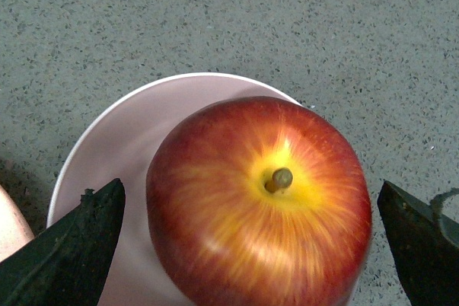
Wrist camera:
How far to go forward till I'm level with the plate located at (118, 146)?
1: 3.1 cm
2: 1.9 cm
Answer:
1: 3.1 cm
how far is the apple away from the gripper tips
1: 0.9 cm
2: 2.0 cm
3: 0.4 cm
Answer:
2: 2.0 cm
Align with the plate located at (118, 146): left or right?
1: left
2: right
Answer:
1: left
